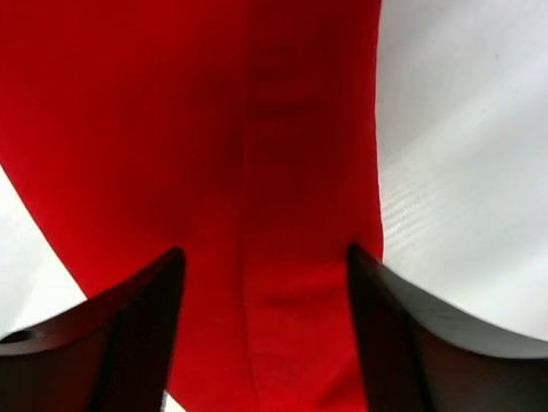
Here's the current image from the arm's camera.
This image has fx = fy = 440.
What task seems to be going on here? Possibly handling or folding red cloth.
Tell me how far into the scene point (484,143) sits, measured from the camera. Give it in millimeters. 164
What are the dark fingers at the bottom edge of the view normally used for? They are used for gripping and holding things.
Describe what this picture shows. A piece of smooth red material with a seam or fold running down it lies over a white surface, with two dark gripper fingers at the bottom of the view.
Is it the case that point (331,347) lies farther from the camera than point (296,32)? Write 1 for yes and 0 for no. 1
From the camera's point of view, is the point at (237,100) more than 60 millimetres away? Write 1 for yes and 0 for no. 1
